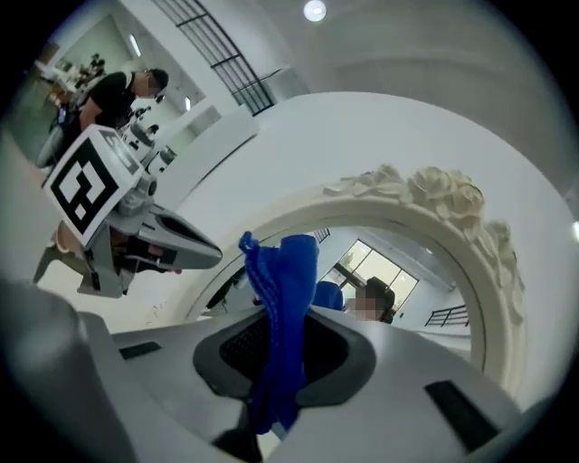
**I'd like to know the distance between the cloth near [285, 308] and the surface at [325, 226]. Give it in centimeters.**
17.1 cm.

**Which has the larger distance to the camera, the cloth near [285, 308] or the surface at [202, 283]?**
The surface at [202, 283].

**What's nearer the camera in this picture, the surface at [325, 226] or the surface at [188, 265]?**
The surface at [188, 265].

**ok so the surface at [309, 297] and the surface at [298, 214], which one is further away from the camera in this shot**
The surface at [298, 214].

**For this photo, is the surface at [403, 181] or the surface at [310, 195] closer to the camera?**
The surface at [403, 181].

